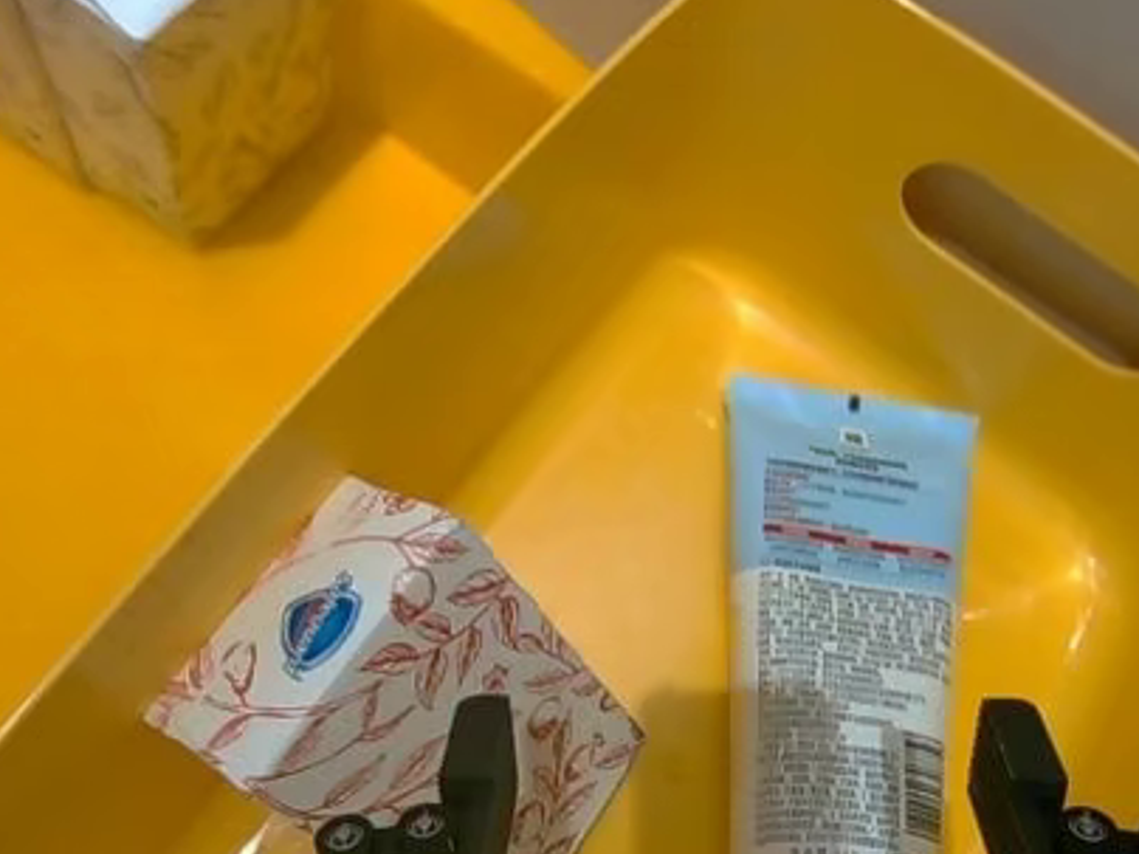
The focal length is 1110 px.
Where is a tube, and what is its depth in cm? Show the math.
Position in the image: (847, 483)
Opposite edges: (731, 667), (945, 685)
Span in pixels = sqrt((945 - 731)^2 + (685 - 667)^2) = 215 px
True span: about 6.0 cm
Depth = focal length * true span / span in pixels = 1110 * 6.0 / 215 = 31.0 cm
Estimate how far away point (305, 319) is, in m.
0.32
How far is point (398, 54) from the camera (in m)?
0.30
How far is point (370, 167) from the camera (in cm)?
33.0
